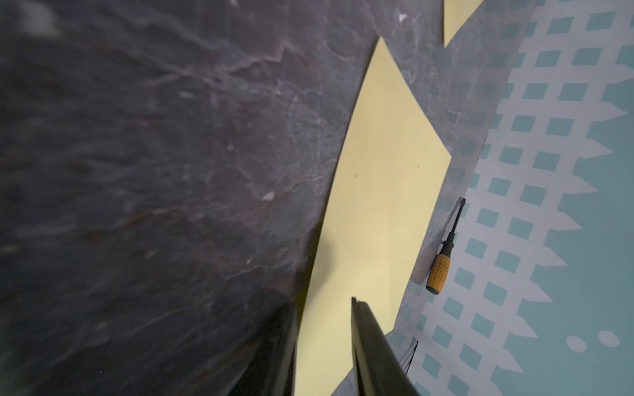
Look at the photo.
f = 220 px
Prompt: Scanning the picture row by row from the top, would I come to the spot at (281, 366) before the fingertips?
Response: no

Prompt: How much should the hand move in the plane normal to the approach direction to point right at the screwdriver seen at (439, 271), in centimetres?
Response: 17.5 right / 15.5 down

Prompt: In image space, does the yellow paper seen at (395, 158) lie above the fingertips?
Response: yes

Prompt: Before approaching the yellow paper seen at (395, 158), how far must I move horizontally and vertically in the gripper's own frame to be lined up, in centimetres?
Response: 4.4 right / 4.6 up

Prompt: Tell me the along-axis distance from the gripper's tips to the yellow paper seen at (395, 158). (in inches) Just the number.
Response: 2.5

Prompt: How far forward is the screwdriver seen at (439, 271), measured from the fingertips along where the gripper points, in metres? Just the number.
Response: 0.178

